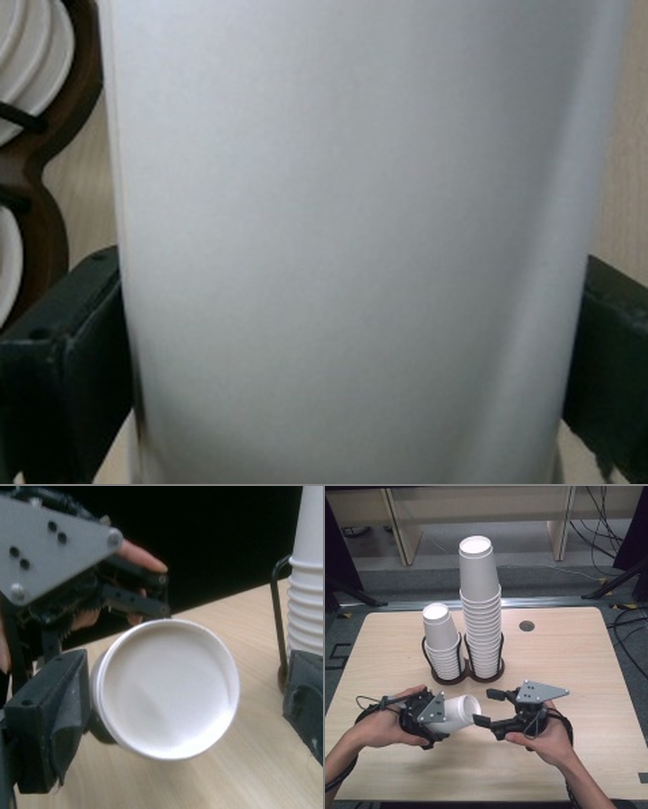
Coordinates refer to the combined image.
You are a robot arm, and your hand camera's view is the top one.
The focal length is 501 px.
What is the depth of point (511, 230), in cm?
6.2
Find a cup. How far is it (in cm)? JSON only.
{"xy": [356, 187], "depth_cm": 5.8}
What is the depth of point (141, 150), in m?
0.063
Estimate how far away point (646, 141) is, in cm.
15.3
